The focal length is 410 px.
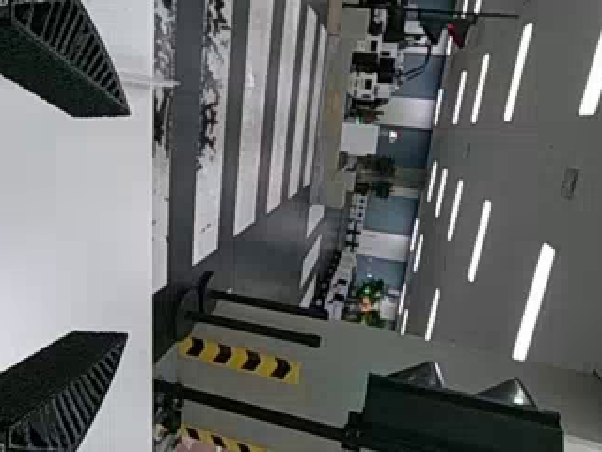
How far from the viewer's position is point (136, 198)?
1.920 feet

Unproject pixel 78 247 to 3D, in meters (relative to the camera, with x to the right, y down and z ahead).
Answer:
(-0.273, 0.027, 0.481)

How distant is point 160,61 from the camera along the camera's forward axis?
1901 mm

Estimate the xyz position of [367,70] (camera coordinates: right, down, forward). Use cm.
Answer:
(139.9, -329.0, 869.8)

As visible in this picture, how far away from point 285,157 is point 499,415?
351.3cm

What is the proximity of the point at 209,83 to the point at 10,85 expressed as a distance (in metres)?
2.232

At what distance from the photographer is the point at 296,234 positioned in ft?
19.747

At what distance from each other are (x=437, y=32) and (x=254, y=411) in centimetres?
586.5

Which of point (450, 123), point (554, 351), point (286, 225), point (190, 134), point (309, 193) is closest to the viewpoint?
point (190, 134)

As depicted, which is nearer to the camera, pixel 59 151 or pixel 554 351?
pixel 59 151

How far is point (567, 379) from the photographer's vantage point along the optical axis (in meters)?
2.757

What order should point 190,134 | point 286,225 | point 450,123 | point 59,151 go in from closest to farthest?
point 59,151 → point 190,134 → point 286,225 → point 450,123

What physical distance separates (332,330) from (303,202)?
3.426m

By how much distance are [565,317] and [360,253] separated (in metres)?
8.272

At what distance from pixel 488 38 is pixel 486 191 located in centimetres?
350.0

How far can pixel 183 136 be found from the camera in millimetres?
2237

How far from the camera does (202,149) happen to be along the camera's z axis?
98.31 inches

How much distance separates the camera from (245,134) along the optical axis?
126.48 inches

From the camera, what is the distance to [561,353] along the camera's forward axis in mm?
3354

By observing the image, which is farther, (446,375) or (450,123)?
(450,123)

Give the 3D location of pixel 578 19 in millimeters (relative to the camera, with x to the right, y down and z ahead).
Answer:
(2697, -2014, 4115)

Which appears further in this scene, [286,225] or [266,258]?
[286,225]

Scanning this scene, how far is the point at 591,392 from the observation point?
264.3 cm
